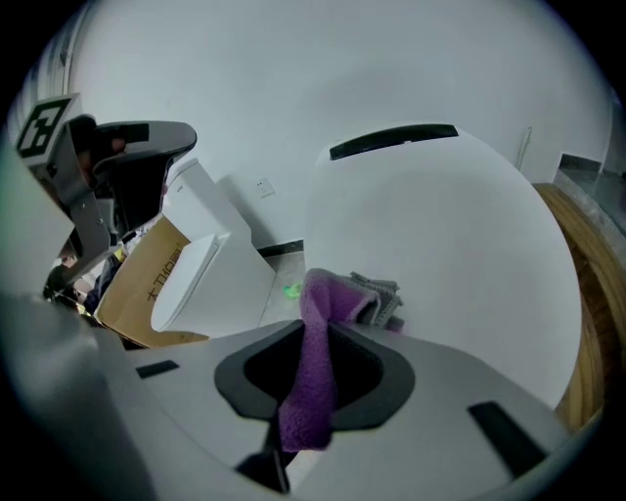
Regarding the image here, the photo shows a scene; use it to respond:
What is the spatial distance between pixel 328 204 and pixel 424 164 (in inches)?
7.00

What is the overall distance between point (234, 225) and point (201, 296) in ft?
1.094

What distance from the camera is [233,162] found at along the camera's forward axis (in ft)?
1.819

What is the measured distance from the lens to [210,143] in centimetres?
48.6

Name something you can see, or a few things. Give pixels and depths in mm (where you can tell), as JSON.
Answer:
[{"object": "purple cloth", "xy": [318, 362], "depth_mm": 82}, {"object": "toilet lid", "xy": [441, 226]}]

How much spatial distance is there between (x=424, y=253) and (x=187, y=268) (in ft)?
2.427

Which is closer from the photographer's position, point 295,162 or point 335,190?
point 335,190

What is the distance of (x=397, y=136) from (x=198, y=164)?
2.224 feet

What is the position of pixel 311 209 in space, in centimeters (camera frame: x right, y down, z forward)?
(-0.5, -6.4, 24.1)

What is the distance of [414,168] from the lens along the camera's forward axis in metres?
0.196

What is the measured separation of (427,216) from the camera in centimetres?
15.3

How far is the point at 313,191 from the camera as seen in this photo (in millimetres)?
268

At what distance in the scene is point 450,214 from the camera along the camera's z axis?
0.141 meters

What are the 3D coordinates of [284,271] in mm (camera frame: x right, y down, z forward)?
(-180, 139, 864)

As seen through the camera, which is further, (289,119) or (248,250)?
(248,250)

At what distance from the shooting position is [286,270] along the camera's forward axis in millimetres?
861

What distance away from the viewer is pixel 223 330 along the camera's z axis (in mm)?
533

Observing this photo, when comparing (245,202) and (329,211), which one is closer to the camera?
(329,211)
